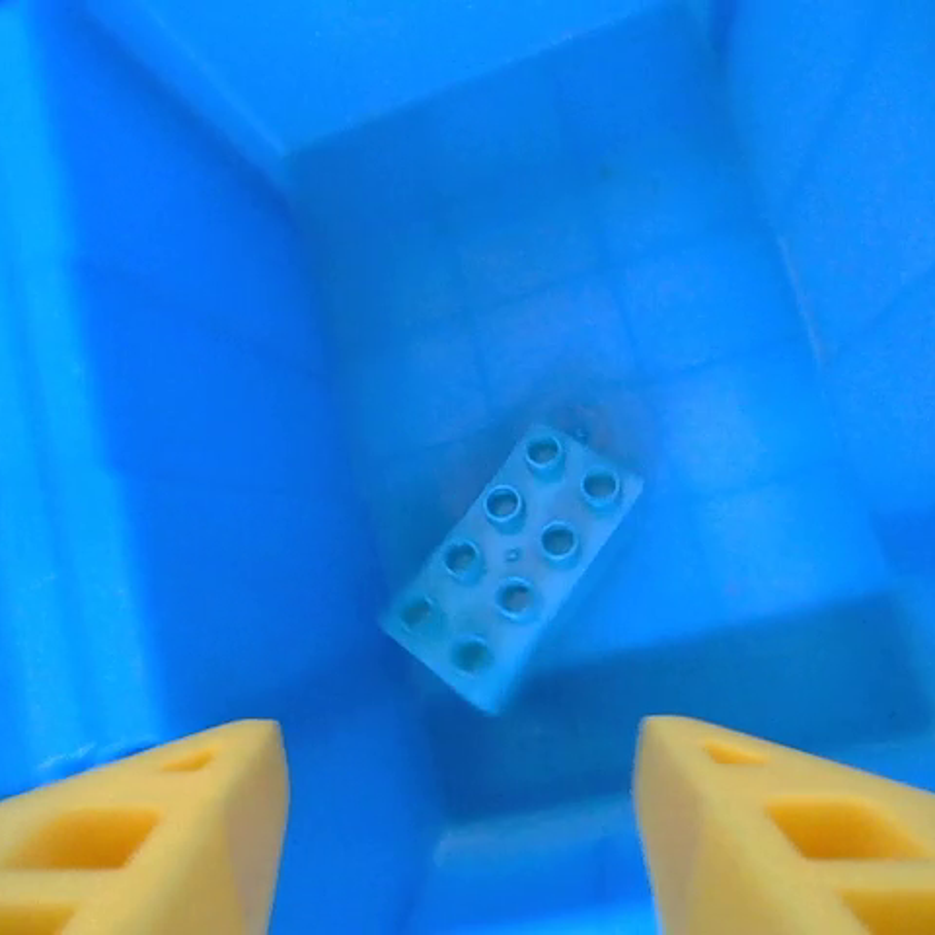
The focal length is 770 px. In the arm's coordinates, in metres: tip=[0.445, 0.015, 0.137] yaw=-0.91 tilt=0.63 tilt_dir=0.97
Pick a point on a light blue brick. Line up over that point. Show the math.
Light blue brick: pixel (515, 565)
Where the gripper would land: (550, 660)
Offset right in the image ~ -0.005 m
Offset up in the image ~ 0.024 m
Image right, in the arm's axes = (cos(yaw), sin(yaw)) = (cos(-0.91), sin(-0.91)) = (0.614, -0.790)
Image up, in the arm's axes = (-sin(yaw), cos(yaw)) = (0.790, 0.614)
Move = offset right * image right + offset up * image up = -0.005 * (0.614, -0.790) + 0.024 * (0.790, 0.614) = (0.016, 0.019) m
Goal = tip + move = (0.445, 0.015) + (0.016, 0.019) = (0.461, 0.034) m
Distance to move = sqrt(0.016**2 + 0.019**2) = 0.025 m
Lined up before the move (within 0.02 m)? 0.025 >= 0.02, so no
